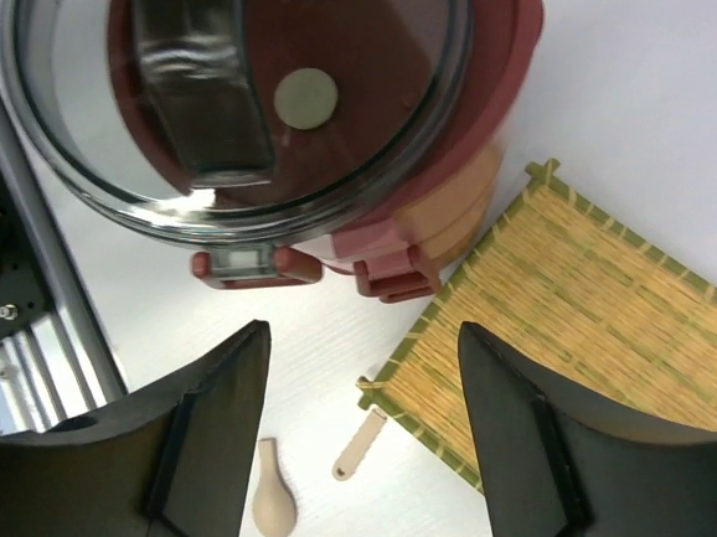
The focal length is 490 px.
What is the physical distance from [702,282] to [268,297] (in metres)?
0.317

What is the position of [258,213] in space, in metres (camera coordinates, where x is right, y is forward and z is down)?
(-0.030, 0.145, -0.016)

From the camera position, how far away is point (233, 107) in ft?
0.362

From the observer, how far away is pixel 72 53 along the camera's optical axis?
158 mm

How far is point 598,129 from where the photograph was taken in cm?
35.9

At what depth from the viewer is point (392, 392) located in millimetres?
351

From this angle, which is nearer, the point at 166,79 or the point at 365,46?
the point at 166,79

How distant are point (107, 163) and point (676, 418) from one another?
366mm

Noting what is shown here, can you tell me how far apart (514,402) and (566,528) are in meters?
0.027

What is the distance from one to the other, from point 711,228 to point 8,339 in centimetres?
58.4

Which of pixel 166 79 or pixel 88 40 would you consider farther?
pixel 88 40

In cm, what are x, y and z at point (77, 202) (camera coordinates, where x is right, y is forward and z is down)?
(-25.6, 44.5, -6.0)

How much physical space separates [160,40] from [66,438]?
0.077 metres

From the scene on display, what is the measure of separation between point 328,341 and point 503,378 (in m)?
0.287

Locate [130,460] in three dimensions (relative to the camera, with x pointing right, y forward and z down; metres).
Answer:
(-0.030, 0.065, 0.026)

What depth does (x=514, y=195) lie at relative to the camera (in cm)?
36.3

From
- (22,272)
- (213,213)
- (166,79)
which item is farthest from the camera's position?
(22,272)

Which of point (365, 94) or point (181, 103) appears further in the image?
point (365, 94)

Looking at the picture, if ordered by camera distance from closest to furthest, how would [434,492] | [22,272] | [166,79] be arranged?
[166,79]
[434,492]
[22,272]

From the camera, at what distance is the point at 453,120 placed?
5.99 inches

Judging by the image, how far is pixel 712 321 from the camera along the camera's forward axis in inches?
12.64

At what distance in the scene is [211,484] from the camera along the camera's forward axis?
9.7cm

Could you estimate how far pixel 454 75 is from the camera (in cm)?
14.7
